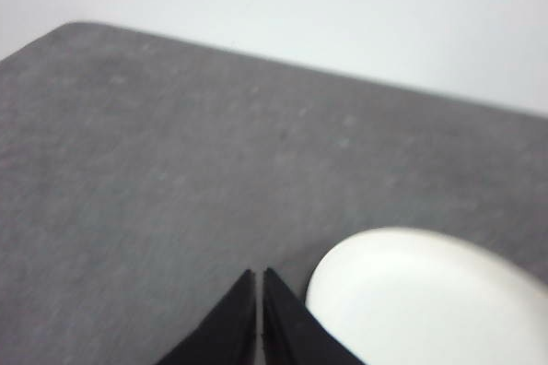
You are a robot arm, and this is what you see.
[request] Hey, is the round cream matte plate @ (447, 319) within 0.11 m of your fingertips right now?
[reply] No.
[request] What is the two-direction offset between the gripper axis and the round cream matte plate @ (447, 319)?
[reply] 0.133 m right, 0.128 m down.
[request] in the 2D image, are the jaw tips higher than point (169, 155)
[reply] No.
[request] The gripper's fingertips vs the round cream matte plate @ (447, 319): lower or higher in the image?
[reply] Higher.
